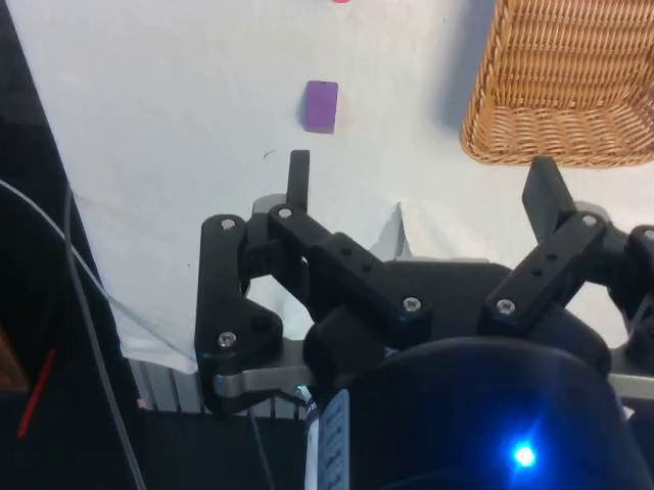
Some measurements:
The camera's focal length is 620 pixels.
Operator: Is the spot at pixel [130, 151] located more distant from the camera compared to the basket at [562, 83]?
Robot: Yes
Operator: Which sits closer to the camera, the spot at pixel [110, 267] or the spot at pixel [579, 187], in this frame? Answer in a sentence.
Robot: Comparing the spot at pixel [110, 267] with the spot at pixel [579, 187], the nearer to the camera is the spot at pixel [579, 187].
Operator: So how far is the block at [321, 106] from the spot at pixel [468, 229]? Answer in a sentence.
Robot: The real-world distance between the block at [321, 106] and the spot at pixel [468, 229] is approximately 24.0 cm.
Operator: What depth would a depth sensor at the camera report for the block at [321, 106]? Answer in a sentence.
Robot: The estimated depth of the block at [321, 106] from the camera is 58.7 cm.
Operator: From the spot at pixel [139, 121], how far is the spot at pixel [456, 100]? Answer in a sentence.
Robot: The actual distance between the spot at pixel [139, 121] and the spot at pixel [456, 100] is close to 31.7 cm.
